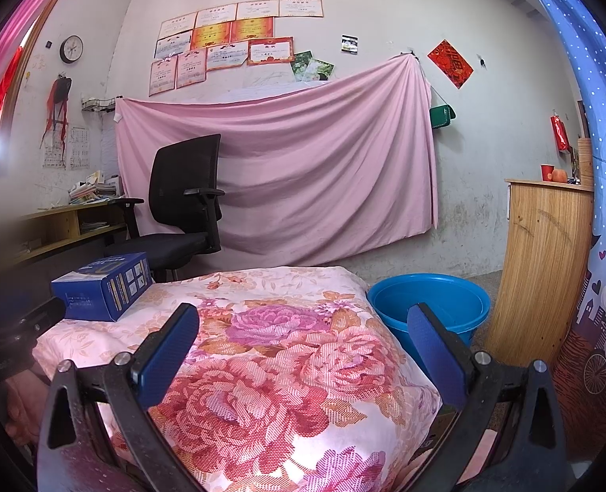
please estimate depth for the spot at (382, 278)
(Unit: cm) Just the number.
Answer:
145.8
I'd like the distance from the camera to the spot at (376, 87). (Unit: cm) Just the number.
Answer:
115.5
What's the distance from my viewpoint to the spot at (241, 189) in cm? Just the number.
Answer:
122.0
